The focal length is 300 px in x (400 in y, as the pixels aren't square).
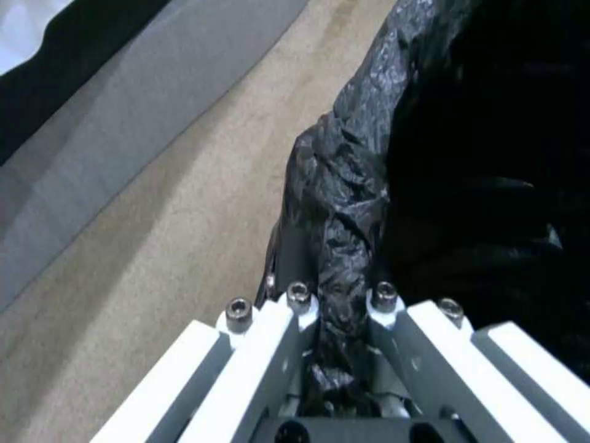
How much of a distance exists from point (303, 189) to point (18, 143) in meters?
0.382

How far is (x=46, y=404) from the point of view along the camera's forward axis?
393 millimetres

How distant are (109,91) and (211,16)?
21.4cm

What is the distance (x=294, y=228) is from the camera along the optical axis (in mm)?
118

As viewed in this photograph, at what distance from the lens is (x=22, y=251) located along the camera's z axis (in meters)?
0.428

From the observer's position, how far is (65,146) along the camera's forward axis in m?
0.421

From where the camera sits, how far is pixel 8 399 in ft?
1.296

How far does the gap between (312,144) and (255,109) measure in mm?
559

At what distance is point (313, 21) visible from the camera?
0.804m

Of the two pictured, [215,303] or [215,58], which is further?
[215,58]

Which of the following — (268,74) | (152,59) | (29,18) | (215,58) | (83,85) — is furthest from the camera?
(268,74)

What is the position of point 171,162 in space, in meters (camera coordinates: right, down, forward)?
(-0.241, -0.085, 0.580)

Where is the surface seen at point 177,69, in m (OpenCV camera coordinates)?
(-0.212, -0.204, 0.534)

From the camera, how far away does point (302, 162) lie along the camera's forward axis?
0.405 ft

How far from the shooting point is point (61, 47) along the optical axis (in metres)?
0.330

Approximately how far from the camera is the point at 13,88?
295mm

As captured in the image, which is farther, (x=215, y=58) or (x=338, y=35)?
(x=338, y=35)

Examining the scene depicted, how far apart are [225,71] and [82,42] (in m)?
0.311

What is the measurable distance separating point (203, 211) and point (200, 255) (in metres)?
0.067

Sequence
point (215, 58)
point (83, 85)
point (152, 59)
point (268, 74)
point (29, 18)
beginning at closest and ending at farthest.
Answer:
1. point (29, 18)
2. point (83, 85)
3. point (152, 59)
4. point (215, 58)
5. point (268, 74)

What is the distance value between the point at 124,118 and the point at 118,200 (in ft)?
0.387

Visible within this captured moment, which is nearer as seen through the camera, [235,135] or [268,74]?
[235,135]

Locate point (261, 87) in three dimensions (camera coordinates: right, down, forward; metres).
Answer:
(-0.078, -0.228, 0.684)
